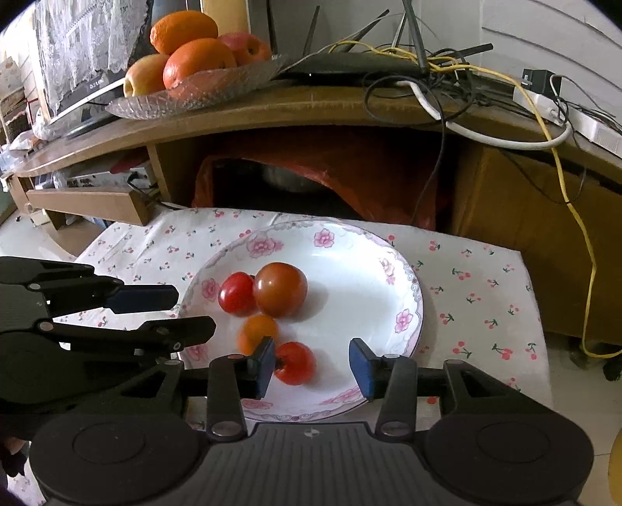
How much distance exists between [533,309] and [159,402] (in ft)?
0.93

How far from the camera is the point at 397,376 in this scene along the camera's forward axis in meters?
0.08

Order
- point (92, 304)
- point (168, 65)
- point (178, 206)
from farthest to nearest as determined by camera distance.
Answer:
point (178, 206)
point (168, 65)
point (92, 304)

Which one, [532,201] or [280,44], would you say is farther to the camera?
[280,44]

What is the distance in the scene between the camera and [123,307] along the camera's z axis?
0.16 m

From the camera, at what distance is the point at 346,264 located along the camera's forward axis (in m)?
0.26

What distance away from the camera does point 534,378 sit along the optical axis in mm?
163

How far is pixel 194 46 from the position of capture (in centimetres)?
21.5

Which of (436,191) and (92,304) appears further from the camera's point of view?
(436,191)

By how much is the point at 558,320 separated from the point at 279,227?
416mm

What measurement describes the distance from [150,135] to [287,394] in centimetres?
32.3

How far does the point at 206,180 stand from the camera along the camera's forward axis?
1.277 ft

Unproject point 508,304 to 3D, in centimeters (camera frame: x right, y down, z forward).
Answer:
(17.6, 2.8, 21.6)

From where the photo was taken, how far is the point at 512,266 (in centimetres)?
24.7

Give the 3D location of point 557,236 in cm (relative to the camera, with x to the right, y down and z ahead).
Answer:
(27.7, -4.3, 23.8)

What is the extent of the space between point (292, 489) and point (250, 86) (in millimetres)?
350

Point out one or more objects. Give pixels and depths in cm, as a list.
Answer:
- floral plate (342, 249): 26.0 cm

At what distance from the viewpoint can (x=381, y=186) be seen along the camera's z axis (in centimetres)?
37.1
